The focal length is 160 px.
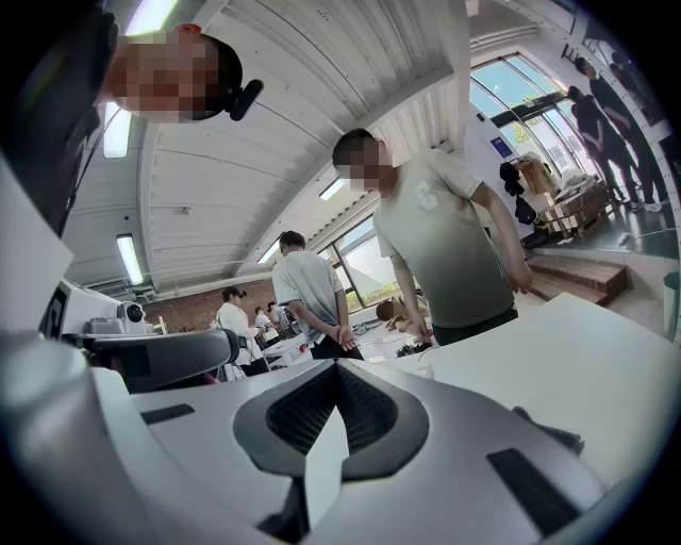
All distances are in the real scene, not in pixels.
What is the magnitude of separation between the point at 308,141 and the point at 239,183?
3.281 feet

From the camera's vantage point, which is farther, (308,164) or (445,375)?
(308,164)

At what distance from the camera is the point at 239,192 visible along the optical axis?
1.787m

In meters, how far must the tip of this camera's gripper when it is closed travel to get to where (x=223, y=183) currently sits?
2.289

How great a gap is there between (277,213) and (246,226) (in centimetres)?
58.0

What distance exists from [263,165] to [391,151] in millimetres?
2295

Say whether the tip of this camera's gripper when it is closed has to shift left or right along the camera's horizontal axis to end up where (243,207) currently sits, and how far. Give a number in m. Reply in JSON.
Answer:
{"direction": "left", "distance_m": 1.382}

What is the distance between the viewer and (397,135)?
2111mm

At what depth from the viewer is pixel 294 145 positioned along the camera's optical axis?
158.3 centimetres

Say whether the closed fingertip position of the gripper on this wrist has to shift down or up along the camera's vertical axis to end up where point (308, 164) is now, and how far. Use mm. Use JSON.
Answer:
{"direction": "up", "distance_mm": 1674}

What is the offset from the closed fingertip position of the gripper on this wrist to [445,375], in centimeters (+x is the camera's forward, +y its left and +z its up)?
(18.8, -25.3, -16.8)

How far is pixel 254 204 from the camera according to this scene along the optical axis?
2.164 m

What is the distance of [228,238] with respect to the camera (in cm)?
245.1

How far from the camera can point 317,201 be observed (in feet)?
9.750

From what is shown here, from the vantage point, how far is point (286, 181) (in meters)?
2.091

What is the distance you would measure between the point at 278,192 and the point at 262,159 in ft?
2.185

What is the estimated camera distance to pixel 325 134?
5.351 ft

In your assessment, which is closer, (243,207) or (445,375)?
(445,375)

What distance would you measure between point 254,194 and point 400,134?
8.519 feet

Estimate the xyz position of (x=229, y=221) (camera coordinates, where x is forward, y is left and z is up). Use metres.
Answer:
(2.133, 1.668, 0.876)

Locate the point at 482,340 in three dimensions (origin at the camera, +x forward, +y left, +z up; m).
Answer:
(0.316, -0.373, -0.158)

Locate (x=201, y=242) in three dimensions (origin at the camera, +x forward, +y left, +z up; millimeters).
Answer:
(2077, 2158, 581)

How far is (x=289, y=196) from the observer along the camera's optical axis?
2.322 metres

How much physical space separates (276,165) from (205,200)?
3.247 ft
